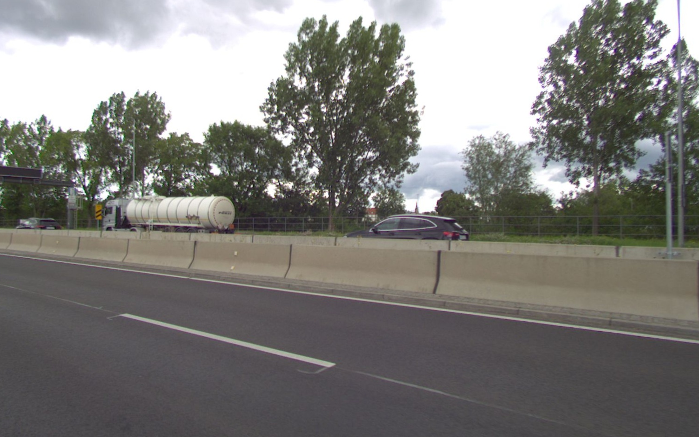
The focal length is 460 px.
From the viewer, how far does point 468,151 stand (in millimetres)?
37574

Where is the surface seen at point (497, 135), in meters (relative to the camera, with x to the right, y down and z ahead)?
(11.26, -6.17, 36.66)

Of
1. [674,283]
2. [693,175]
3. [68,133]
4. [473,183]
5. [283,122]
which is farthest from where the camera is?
[68,133]

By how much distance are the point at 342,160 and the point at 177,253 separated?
1079 inches

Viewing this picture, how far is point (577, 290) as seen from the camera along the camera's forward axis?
23.0 ft

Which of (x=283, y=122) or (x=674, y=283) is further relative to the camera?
(x=283, y=122)

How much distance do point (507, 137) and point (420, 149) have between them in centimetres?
738

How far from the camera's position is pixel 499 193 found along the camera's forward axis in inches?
1339

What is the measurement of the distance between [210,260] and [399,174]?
29318 mm

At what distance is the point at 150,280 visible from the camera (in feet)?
33.5

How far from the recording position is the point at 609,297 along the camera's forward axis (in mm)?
6785

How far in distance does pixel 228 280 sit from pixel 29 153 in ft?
248

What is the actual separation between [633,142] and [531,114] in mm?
6176

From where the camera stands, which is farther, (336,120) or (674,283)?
(336,120)

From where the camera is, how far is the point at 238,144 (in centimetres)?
4444

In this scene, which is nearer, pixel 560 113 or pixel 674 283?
pixel 674 283

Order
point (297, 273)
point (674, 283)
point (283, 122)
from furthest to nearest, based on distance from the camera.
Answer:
point (283, 122) > point (297, 273) > point (674, 283)

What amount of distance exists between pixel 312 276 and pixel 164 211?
25.5 metres

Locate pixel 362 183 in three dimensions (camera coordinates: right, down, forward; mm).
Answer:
(1035, -2888, 39799)

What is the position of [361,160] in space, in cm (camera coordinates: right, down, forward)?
(85, -448, 3708)

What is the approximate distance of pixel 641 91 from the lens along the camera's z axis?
27.2m

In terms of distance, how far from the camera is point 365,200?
129 ft

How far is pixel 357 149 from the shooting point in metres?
36.4
